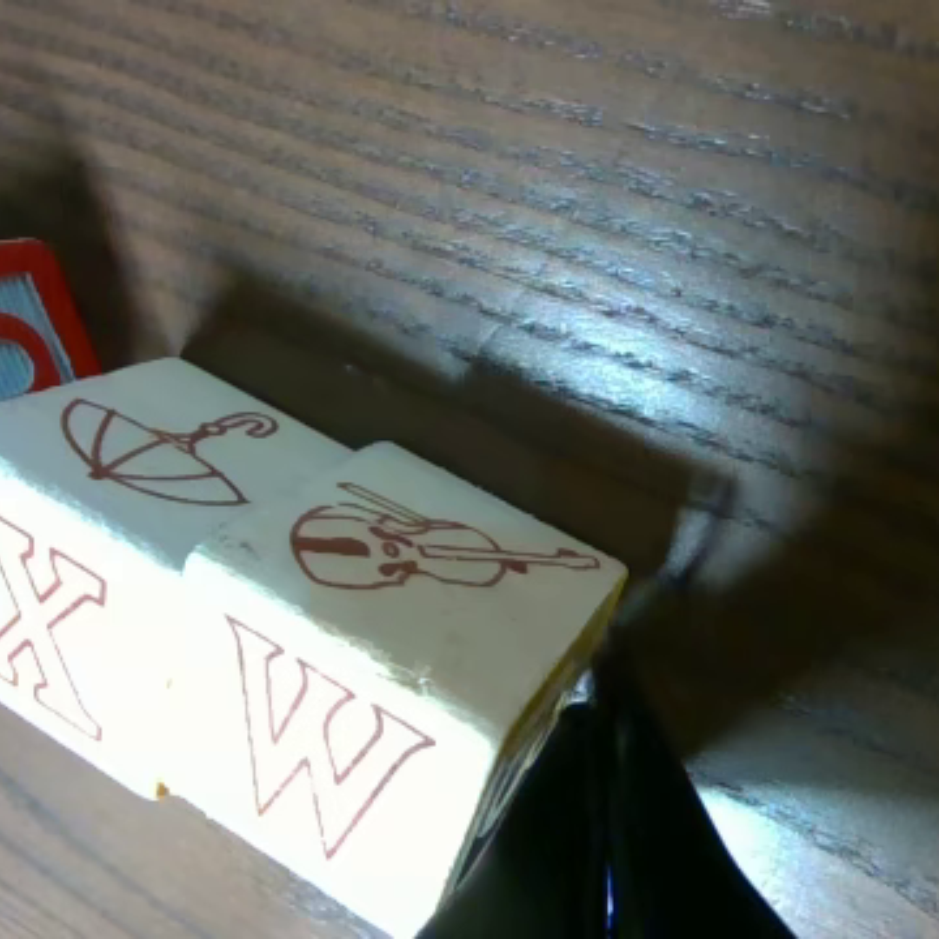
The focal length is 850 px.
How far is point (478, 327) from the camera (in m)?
0.09
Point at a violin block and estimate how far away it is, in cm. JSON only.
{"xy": [389, 637], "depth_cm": 7.1}
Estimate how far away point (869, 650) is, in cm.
8.2
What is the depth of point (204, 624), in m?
0.07
